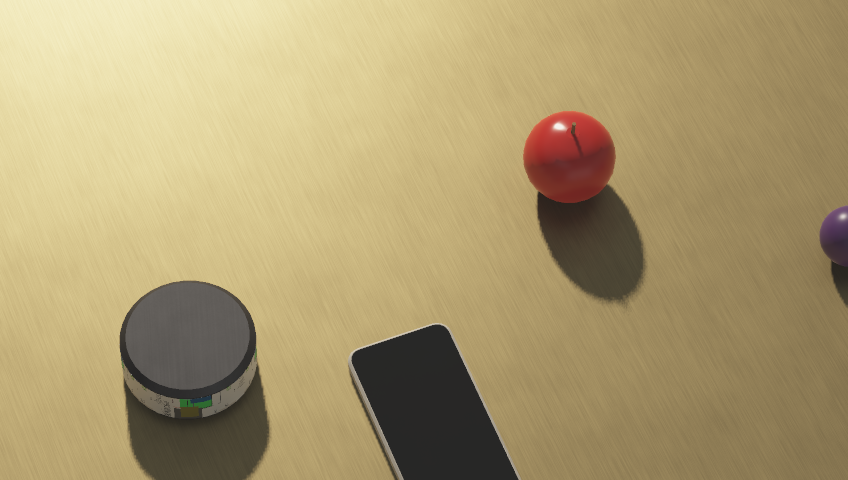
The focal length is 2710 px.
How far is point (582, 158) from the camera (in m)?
1.746
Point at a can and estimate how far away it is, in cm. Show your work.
Position in the image: (188, 349)
Endpoints: (188, 281), (188, 418)
Size in the image = 418 − 281 = 137 px
True size ≈ 8.7 cm
Distance = focal length × true size ÷ size in the image = 2710 × 8.7 ÷ 137 = 172.1 cm
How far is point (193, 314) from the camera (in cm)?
169.3
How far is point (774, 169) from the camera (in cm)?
180.8
